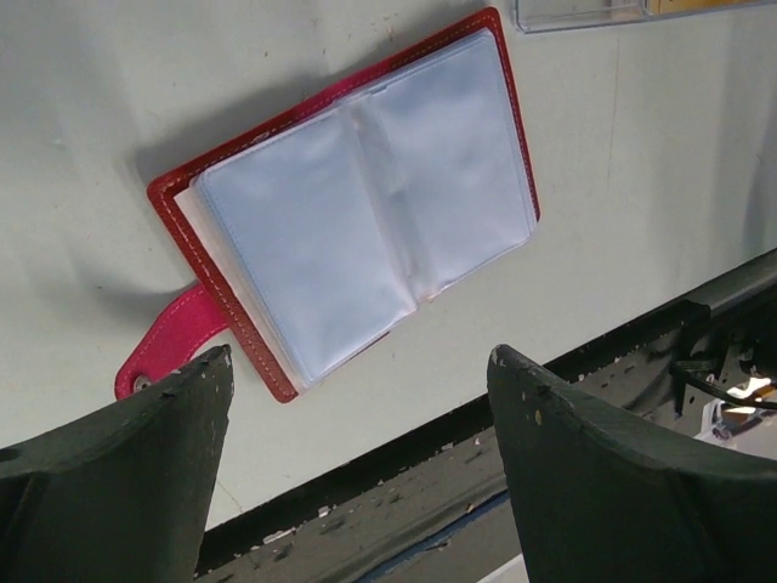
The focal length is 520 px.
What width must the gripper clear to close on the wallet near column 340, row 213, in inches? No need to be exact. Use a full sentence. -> Measured across, the wallet near column 340, row 213 comes to 4 in.
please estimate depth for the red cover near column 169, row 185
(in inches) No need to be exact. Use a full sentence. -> The camera is separated from the red cover near column 169, row 185 by 7 in.
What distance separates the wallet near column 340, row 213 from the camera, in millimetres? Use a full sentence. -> Along the camera's viewing axis, the wallet near column 340, row 213 is 202 mm out.
